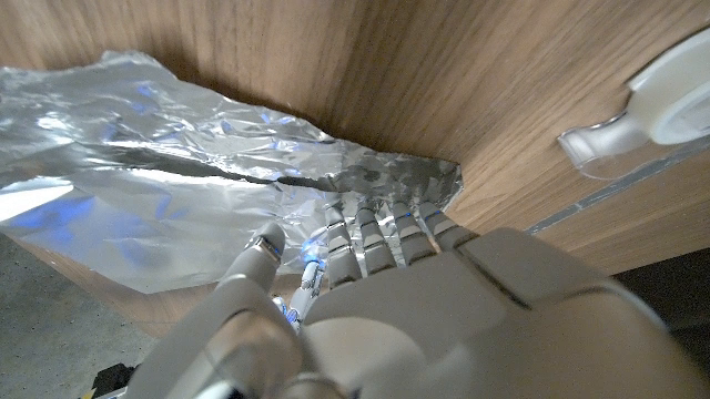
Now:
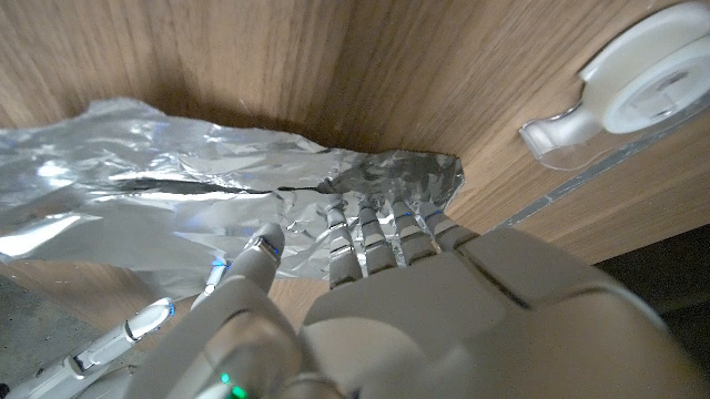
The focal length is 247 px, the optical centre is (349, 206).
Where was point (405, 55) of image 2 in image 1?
[453, 63]
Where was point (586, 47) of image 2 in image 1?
[638, 57]
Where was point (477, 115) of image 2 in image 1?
[517, 122]
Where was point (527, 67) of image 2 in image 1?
[574, 76]
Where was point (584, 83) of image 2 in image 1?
[631, 93]
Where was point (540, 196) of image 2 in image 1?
[570, 204]
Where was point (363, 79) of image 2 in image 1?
[408, 84]
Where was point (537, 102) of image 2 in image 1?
[580, 111]
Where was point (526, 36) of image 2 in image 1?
[577, 45]
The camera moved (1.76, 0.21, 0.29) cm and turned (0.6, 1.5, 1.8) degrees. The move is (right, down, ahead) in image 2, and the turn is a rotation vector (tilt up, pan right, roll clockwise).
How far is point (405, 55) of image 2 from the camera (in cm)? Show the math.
Match in image 1: (453, 63)
Lens distortion: small, but non-square pixels can throw off triangulation
Estimated depth ~ 11.5 cm
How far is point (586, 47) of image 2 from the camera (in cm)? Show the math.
Match in image 1: (638, 57)
Lens distortion: small, but non-square pixels can throw off triangulation
Estimated depth ~ 11.6 cm
